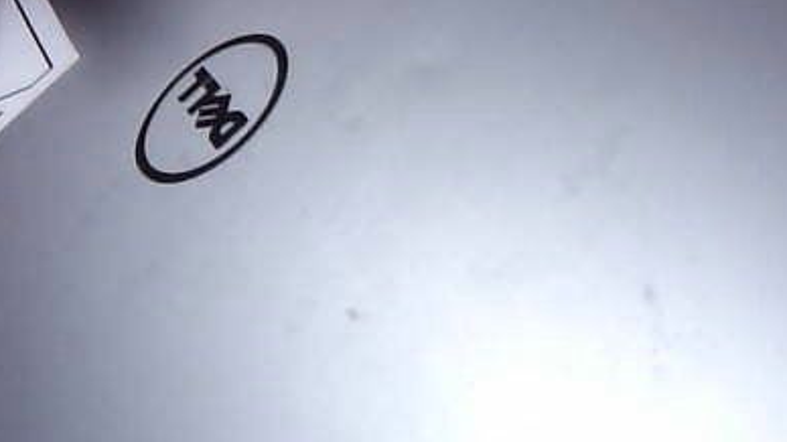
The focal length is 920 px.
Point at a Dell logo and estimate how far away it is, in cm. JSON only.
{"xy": [224, 92], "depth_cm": 22.0}
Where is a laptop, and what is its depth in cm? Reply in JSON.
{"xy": [581, 234], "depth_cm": 15.0}
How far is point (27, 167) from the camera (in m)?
0.24
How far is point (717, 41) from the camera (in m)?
0.16
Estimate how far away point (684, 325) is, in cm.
13.6
